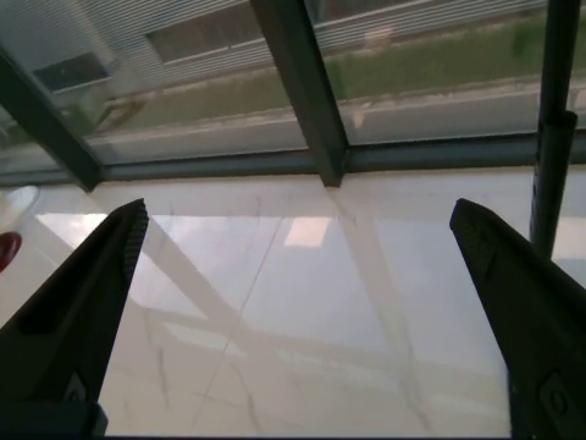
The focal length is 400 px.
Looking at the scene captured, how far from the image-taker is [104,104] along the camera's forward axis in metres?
1.97

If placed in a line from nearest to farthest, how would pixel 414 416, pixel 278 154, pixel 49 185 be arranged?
pixel 414 416 < pixel 278 154 < pixel 49 185

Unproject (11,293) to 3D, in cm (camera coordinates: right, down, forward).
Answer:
(-153.7, 40.4, 203.5)

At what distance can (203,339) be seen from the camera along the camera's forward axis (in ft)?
4.38

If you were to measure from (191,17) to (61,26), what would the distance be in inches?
26.93

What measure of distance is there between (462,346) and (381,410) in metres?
0.26

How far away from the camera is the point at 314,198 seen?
5.124 ft

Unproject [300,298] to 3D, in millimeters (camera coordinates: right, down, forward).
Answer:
(21, 259, 1303)

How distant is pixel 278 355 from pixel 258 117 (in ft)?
3.24

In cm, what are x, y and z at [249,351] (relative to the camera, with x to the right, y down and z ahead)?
(-14.1, 41.9, 125.1)

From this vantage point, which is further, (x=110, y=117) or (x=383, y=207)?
(x=110, y=117)

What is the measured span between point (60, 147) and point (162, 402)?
1.66 meters

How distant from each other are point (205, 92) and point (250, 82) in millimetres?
239

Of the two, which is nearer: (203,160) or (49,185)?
(203,160)

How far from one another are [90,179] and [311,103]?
1655 mm

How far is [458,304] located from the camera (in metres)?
1.11

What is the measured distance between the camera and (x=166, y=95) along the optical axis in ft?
5.80

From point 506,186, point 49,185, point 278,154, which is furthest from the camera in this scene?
point 49,185

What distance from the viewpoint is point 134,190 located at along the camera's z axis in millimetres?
2104

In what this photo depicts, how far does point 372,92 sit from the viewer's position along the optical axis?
4.699 feet

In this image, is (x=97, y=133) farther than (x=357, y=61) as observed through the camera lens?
Yes

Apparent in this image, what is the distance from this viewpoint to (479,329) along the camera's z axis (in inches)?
41.64

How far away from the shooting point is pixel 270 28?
1184 mm
